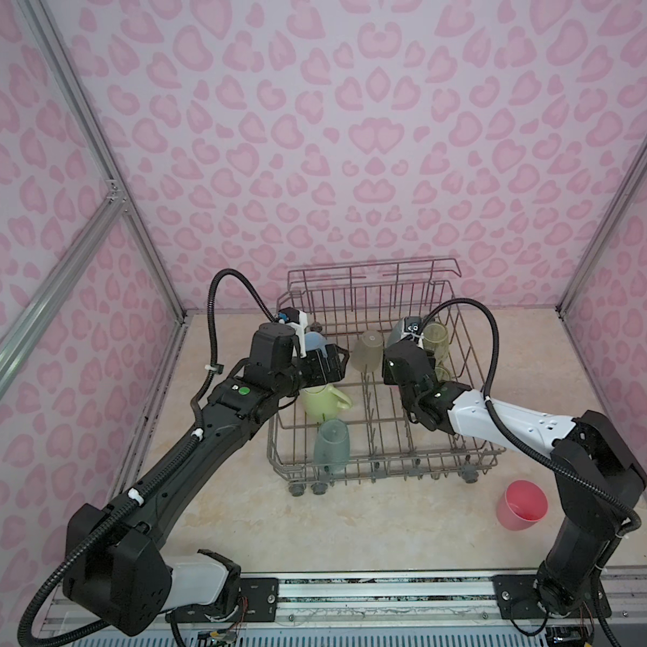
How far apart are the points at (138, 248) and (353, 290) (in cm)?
56.8
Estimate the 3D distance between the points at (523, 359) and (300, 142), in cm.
79.7
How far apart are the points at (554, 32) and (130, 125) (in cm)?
85.9
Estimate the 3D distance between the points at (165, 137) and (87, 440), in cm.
67.4
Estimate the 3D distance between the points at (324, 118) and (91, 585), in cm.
88.0
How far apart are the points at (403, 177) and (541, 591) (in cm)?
87.3
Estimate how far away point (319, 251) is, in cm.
110.5
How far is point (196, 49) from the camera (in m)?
0.763
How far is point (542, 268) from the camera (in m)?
1.157
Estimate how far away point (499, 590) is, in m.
0.752
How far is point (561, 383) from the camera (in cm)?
106.4
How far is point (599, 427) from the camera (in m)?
0.495
